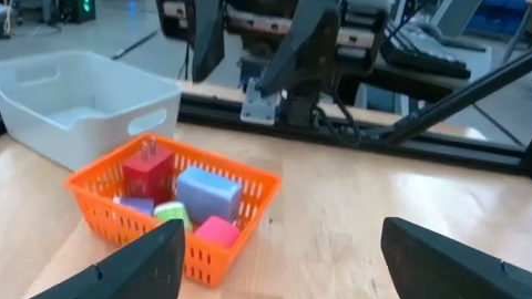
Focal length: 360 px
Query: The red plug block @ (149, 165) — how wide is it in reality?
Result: 4.5 centimeters
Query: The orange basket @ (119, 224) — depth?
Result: 28.8 centimeters
